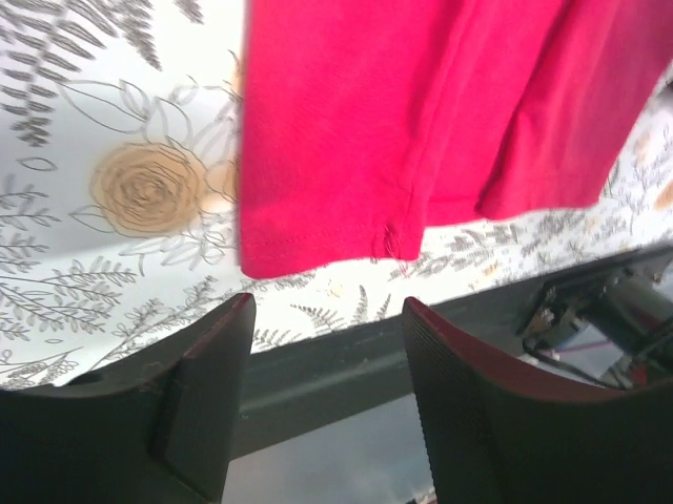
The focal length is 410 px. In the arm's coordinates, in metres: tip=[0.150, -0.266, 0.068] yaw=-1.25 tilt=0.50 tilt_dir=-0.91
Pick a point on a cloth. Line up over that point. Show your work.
Cloth: pixel (401, 116)
Where the gripper would land: (276, 233)
Error right in the image ≈ 0.058 m
Error up in the image ≈ 0.043 m
Image right, in the arm's axes = (cos(yaw), sin(yaw)) = (cos(-1.25), sin(-1.25)) = (0.315, -0.949)
Image up, in the arm's axes = (-sin(yaw), cos(yaw)) = (0.949, 0.315)
Move = error right × image right + error up × image up = 0.058 × (0.315, -0.949) + 0.043 × (0.949, 0.315) = (0.059, -0.041) m
Goal = tip + move = (0.150, -0.266) + (0.059, -0.041) = (0.209, -0.307) m
Length of the move = √(0.059² + (-0.041)²) = 0.072 m
Lined up already (within 0.02 m)? 0.072 ≥ 0.02, so no
